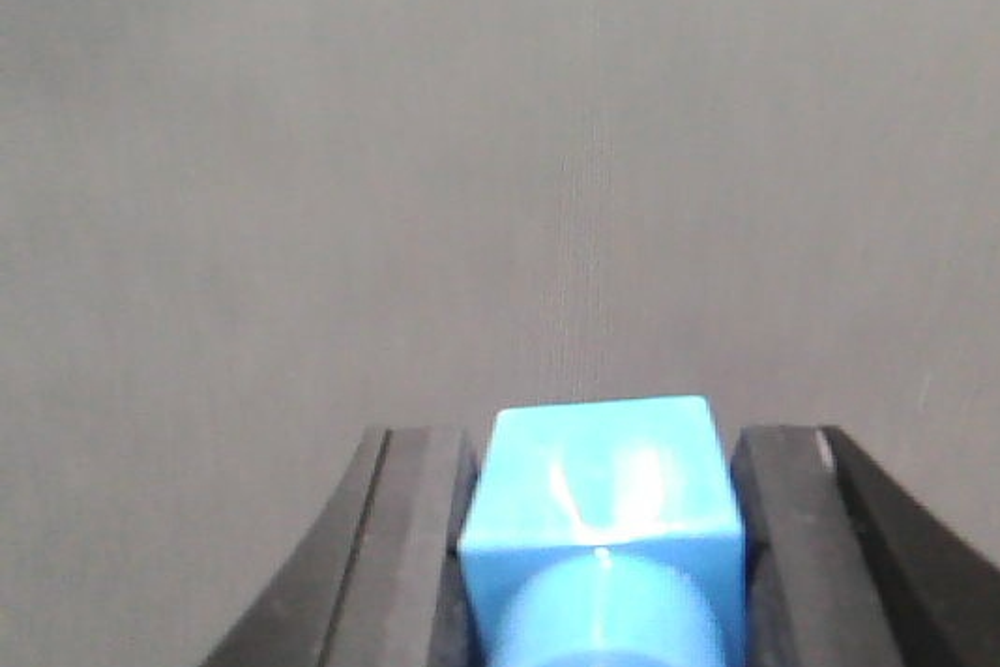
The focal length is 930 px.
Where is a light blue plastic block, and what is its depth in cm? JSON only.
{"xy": [602, 548], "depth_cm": 9.7}
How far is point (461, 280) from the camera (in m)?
0.43
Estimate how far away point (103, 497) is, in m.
0.36
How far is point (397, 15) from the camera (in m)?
0.60
